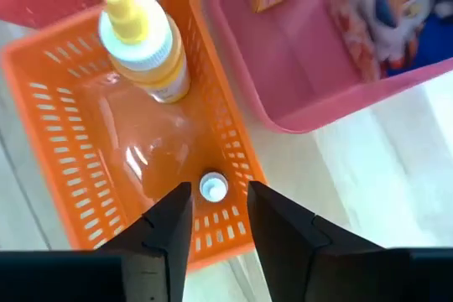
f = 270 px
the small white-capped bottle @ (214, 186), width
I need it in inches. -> 0.7 in.
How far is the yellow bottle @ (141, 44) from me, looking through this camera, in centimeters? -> 10.8 cm.
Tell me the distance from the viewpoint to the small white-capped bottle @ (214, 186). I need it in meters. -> 0.160 m.
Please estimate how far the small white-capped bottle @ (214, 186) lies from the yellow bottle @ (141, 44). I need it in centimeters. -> 8.8 cm.
